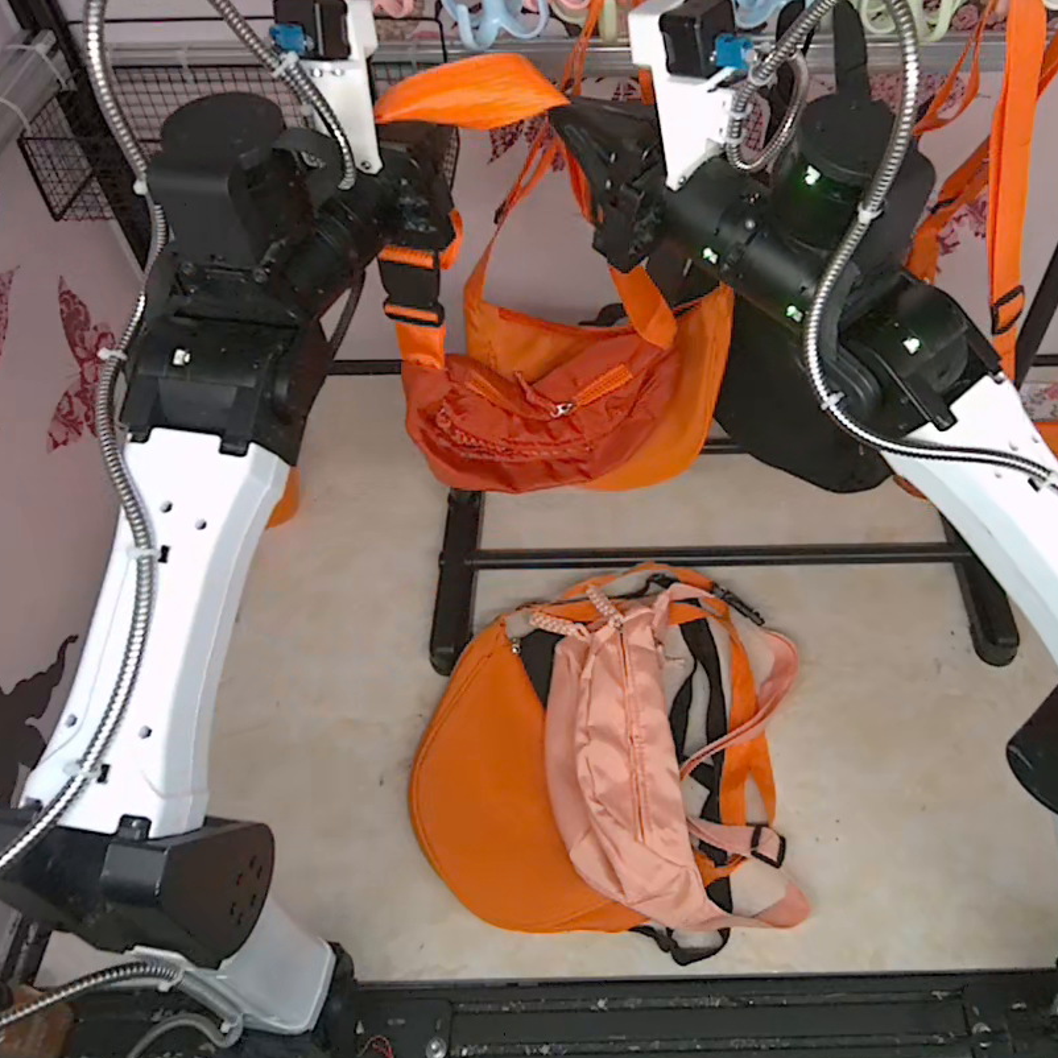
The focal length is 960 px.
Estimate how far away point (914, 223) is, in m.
0.465
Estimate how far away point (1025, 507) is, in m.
0.484
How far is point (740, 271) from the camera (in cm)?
52.4
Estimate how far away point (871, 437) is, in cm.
48.0
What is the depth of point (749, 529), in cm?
108.0
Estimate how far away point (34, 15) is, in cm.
87.4
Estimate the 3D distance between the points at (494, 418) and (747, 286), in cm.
32.5
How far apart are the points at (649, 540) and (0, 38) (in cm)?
78.4
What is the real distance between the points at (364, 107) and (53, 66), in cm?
54.8
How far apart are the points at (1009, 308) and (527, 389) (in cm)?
40.2
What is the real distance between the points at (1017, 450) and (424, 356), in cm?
41.5
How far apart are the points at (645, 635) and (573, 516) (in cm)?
21.7
